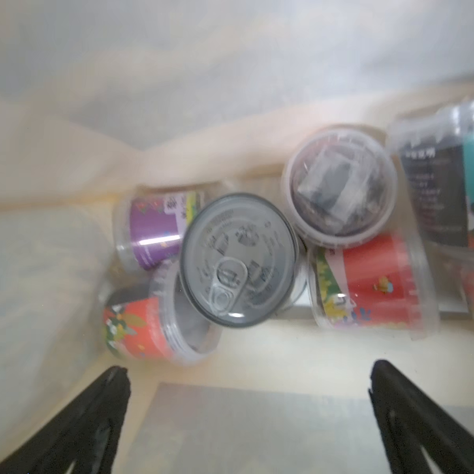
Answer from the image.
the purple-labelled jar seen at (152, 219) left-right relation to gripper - left
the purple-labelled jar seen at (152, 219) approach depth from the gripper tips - 12.6 cm
